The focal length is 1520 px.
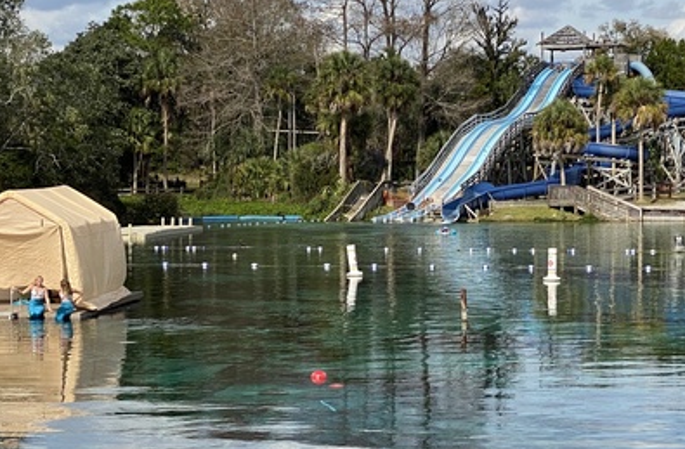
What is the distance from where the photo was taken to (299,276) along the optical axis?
47385 mm

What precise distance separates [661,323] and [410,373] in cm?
937

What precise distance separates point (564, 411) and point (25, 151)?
53.8 meters

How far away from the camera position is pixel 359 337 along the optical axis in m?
29.9

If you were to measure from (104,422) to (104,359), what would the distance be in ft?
22.4

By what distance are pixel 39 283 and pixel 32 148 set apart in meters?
32.1

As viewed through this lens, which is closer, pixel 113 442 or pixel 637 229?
pixel 113 442

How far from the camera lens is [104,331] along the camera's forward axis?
3093 centimetres

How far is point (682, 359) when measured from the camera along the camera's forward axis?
2595 centimetres

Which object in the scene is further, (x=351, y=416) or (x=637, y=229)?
(x=637, y=229)

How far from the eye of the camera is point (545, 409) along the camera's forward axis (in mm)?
20500

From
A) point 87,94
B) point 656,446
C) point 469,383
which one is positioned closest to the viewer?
point 656,446

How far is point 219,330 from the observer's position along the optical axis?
3150 centimetres

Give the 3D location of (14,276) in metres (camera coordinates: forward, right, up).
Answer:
(34.73, -7.47, -1.19)

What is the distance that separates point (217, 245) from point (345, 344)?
125 ft

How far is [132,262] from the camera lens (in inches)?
2159

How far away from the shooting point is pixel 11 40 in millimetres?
62522

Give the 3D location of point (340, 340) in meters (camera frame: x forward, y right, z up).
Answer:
(29.26, -0.03, -2.24)

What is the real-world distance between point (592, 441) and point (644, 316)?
52.3 ft

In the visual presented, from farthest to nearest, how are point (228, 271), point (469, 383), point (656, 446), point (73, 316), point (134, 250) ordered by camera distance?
point (134, 250)
point (228, 271)
point (73, 316)
point (469, 383)
point (656, 446)

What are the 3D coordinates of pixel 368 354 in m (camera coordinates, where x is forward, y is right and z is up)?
(27.13, 0.46, -2.32)

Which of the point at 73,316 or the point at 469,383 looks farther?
the point at 73,316

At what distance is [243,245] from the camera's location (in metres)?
66.2
